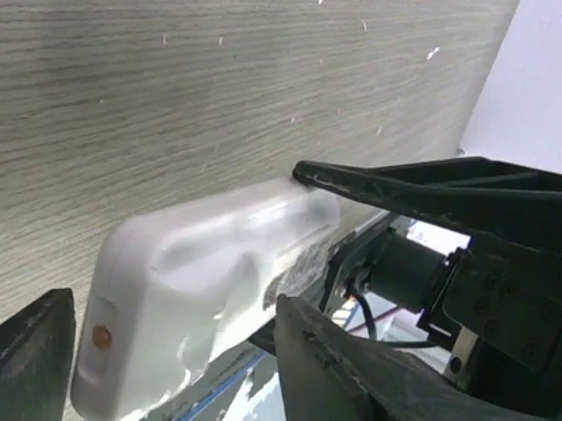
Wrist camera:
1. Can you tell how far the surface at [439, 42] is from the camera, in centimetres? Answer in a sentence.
The surface at [439, 42] sits 50.1 cm from the camera.
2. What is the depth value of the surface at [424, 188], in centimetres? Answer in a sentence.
The camera is separated from the surface at [424, 188] by 18.1 cm.
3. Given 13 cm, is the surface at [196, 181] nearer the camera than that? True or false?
False
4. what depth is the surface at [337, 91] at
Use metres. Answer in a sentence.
From the lens, the surface at [337, 91] is about 0.355 m away.
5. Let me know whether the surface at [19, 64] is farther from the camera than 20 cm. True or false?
False
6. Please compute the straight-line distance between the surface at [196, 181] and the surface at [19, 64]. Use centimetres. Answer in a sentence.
Between the surface at [196, 181] and the surface at [19, 64], the distance is 11.5 cm.
